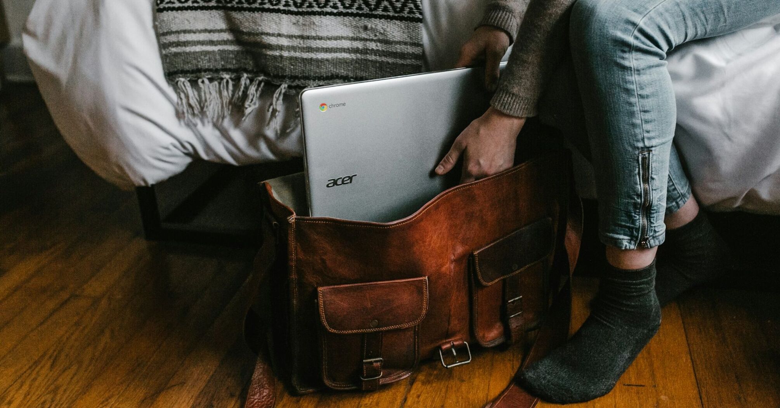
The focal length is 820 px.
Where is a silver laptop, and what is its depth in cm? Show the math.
Pixel: (384, 142)
Opposite edges: (306, 188), (501, 66)
Apparent size = sqrt((501 - 306)^2 + (188 - 66)^2) = 230 px
Physical size: about 33.1 cm
Distance from the camera = focal length * physical size / apparent size = 820 * 33.1 / 230 = 118.0 cm
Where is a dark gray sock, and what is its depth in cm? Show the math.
Pixel: (600, 341)
Opposite edges: (547, 400), (654, 262)
Apparent size = sqrt((654 - 547)^2 + (400 - 262)^2) = 175 px
Physical size: about 25.9 cm
Distance from the camera = focal length * physical size / apparent size = 820 * 25.9 / 175 = 121.4 cm
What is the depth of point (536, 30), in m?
1.163
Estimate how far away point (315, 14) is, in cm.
131.1
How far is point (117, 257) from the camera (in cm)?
159.2
